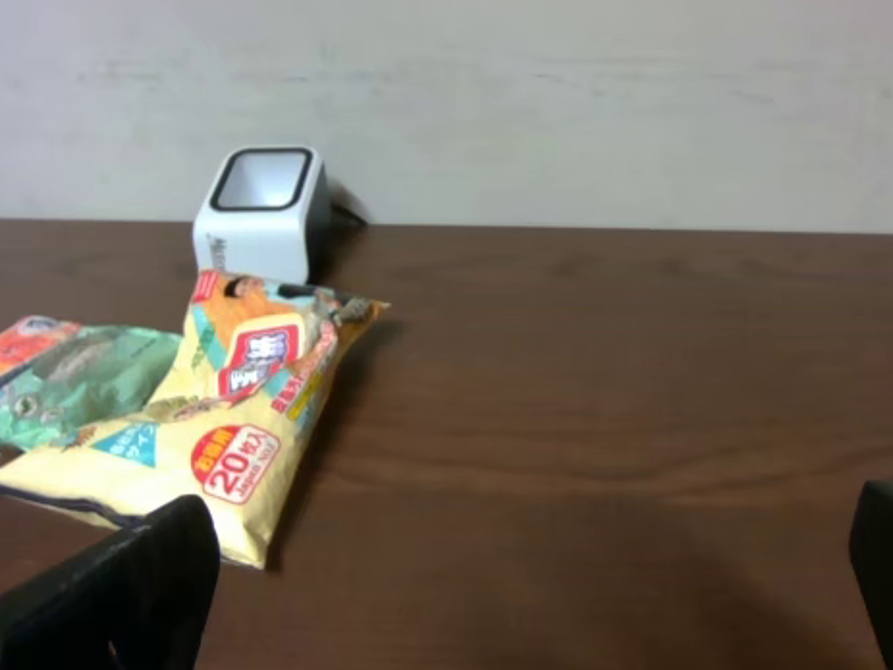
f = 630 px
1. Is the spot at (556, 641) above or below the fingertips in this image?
below
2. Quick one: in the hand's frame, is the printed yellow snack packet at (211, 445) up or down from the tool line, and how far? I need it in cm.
down by 10.2 cm
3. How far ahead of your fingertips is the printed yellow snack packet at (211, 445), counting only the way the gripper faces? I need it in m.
around 0.166 m
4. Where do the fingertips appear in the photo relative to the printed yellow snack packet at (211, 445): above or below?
below
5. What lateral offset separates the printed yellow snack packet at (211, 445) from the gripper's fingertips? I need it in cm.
left by 14.5 cm
